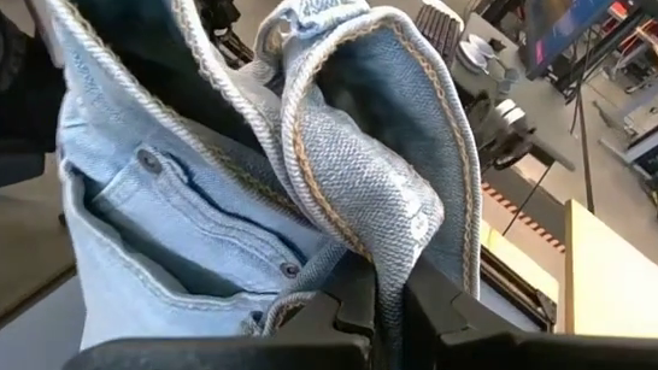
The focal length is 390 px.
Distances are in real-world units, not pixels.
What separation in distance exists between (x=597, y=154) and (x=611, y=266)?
3.01 meters

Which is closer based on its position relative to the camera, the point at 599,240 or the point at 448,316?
the point at 448,316

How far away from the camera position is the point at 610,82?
4366 mm

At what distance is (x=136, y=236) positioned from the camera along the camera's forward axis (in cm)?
13.1

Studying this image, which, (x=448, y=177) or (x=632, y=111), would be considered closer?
(x=448, y=177)

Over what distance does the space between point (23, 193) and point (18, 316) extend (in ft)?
3.43

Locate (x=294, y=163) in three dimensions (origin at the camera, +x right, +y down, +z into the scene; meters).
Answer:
(-0.008, -0.005, 0.087)

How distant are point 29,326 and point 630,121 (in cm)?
531.7

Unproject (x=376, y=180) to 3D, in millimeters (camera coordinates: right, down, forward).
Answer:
(11, -1, 86)

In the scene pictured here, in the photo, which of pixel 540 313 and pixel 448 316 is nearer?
pixel 448 316

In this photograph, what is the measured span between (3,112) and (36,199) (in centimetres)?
64.9

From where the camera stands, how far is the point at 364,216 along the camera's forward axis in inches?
3.47

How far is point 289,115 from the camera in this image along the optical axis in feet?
0.28

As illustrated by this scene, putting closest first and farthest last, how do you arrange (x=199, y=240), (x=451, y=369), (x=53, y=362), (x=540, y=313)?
(x=451, y=369) → (x=199, y=240) → (x=53, y=362) → (x=540, y=313)

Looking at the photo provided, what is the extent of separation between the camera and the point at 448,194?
0.364ft

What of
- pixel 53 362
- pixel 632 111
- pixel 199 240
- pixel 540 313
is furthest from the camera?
pixel 632 111

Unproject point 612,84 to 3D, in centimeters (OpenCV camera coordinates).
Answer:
(323.8, -114.1, 436.4)

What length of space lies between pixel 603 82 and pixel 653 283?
13.039ft

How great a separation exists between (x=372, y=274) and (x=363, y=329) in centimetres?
2.3

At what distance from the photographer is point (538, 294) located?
3.190 ft

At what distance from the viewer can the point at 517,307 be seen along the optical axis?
2.961ft

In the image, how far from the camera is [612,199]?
128.19 inches

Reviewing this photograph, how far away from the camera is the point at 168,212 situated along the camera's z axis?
12.6 cm
